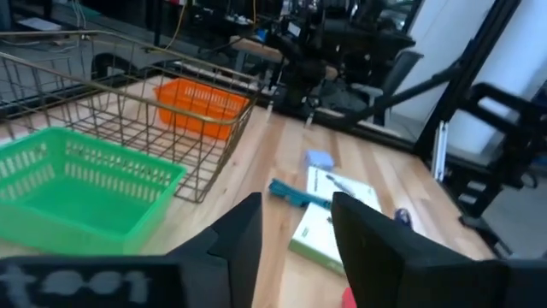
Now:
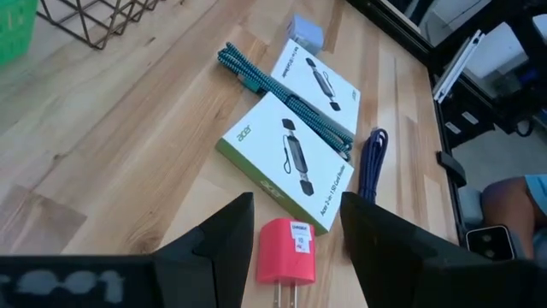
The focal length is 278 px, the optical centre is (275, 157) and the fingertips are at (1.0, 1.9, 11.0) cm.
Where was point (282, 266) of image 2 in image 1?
out of view
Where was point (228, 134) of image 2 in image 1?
[295, 235]
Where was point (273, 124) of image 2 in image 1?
[321, 222]
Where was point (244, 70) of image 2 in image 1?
[288, 193]
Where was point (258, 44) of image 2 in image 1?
[289, 175]
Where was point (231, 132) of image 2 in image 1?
[296, 233]
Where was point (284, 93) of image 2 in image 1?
[320, 201]
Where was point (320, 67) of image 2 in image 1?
[337, 178]
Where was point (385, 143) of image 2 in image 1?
[409, 218]
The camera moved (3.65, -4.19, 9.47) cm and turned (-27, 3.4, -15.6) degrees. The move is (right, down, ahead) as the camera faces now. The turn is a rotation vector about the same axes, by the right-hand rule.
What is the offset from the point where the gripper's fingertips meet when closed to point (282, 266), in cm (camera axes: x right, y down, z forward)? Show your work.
Same point in image 1: out of view, so can't triangulate
Depth ≈ 17.4 cm
Right of the camera = (x − centre x) × depth / focal length = (282 − 275) × 17.4 / 278 = 0.4 cm
Down from the camera = (y − centre y) × depth / focal length = (266 − 157) × 17.4 / 278 = 6.8 cm
Offset = (right, down, depth) − fingertips = (0.4, 6.8, 17.4) − (1.0, 1.9, 11.0) = (-0.6, 4.9, 6.4) cm
Between the fingers? no
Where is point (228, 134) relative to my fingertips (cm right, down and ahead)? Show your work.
Same point in image 1: (295, 235)
Lens distortion: small
With the camera's turn undone = (295, 235) rotated by (27, -3.4, 15.6) degrees = (275, 103)
Parallax in x = 275 − 228 = 47 px
Pixels from centre = 275 − 275 = 0 px
Depth = (focal length × move right − pixels from centre × move ahead) / parallax = (278 × 3.65 − 0 × 9.47) / 47 = (1014.7 − 0) / 47 = 1014.7 / 47 = 21.6 cm
Right of the camera = (x − centre x) × depth / focal length = (228 − 275) × 21.6 / 278 = -3.7 cm
Down from the camera = (y − centre y) × depth / focal length = (134 − 157) × 21.6 / 278 = -1.8 cm
Offset = (right, down, depth) − fingertips = (-3.7, -1.8, 21.6) − (1.0, 1.9, 11.0) = (-4.7, -3.7, 10.6) cm
Between the fingers? no
